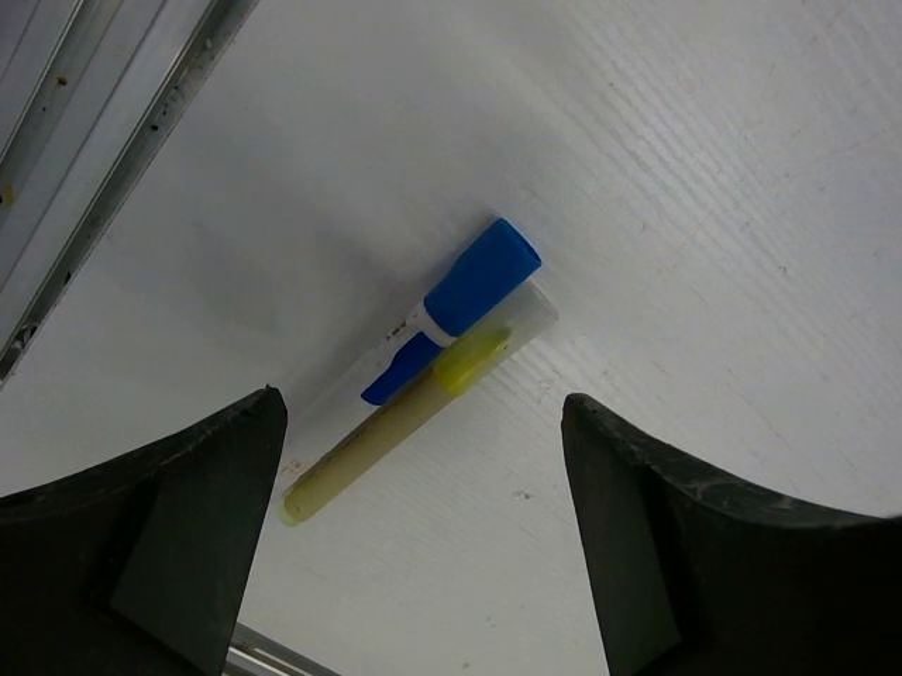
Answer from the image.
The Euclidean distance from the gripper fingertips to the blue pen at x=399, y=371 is 1.2 centimeters.
